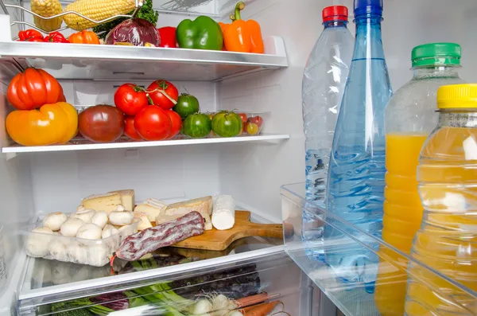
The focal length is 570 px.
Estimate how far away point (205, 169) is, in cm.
142.6
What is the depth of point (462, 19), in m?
0.728
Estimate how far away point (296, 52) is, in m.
1.056
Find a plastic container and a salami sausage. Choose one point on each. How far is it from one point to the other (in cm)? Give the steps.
Plastic container: pixel (75, 246), depth ≈ 94.3 cm
Salami sausage: pixel (160, 236), depth ≈ 98.5 cm
Gap in the image plane ≈ 13.6 cm
Depth gap = 98.5 - 94.3 = 4.2 cm
Straight-line distance = sqrt(gap in the image plane^2 + depth gap^2) = sqrt(13.6^2 + 4.2^2) = 14.2 cm
